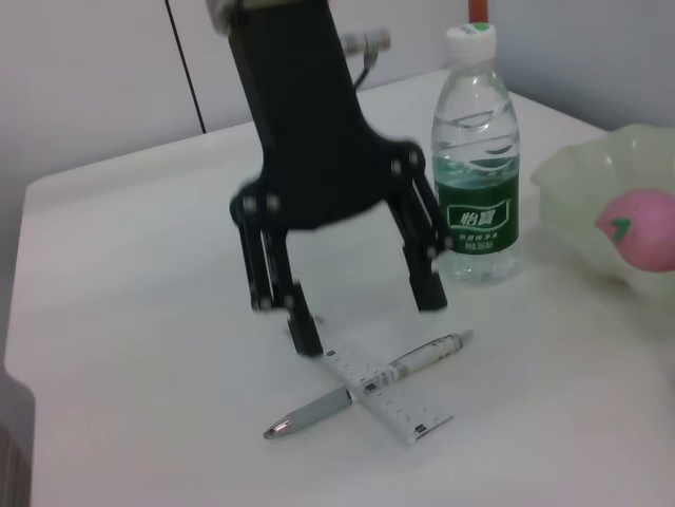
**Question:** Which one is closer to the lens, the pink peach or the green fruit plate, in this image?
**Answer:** pink peach

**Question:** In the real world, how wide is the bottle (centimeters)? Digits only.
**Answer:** 5.8

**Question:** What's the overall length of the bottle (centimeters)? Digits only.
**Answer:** 18.2

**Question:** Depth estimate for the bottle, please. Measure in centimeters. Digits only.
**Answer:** 43.2

